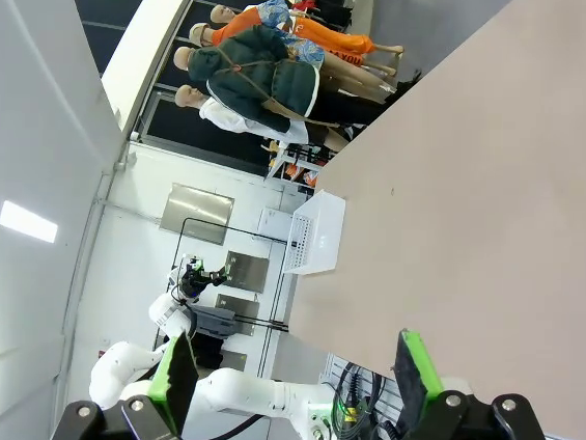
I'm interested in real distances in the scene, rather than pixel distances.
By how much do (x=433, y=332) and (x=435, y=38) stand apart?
2.539 meters

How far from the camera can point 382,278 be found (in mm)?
713

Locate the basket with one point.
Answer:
(315, 231)

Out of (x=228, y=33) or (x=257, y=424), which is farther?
(x=257, y=424)

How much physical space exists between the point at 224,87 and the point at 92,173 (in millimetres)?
2167

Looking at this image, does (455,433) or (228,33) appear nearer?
(455,433)

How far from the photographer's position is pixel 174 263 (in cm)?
397.6

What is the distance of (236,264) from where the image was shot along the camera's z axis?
4138 millimetres

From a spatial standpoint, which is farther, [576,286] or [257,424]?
[257,424]

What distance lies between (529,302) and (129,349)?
1.031 metres

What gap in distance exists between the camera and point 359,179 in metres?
0.965

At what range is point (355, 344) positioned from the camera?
73.8 centimetres

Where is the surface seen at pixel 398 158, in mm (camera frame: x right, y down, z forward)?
(223, -130, 768)

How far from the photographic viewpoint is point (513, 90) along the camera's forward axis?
1.477 feet

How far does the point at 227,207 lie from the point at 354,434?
3597 millimetres

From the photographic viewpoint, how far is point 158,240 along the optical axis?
13.069 feet

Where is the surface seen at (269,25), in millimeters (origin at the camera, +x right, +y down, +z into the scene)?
(-151, -1257, 2214)

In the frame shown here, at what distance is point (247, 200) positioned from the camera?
430.5 centimetres
